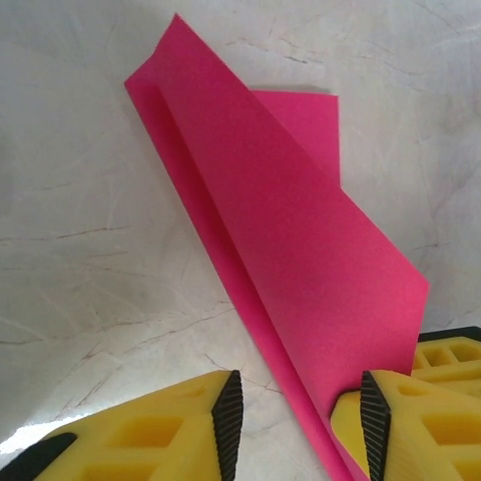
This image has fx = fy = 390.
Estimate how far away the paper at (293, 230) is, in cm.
12.1
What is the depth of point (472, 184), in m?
0.232
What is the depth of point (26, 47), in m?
0.084
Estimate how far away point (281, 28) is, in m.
0.127
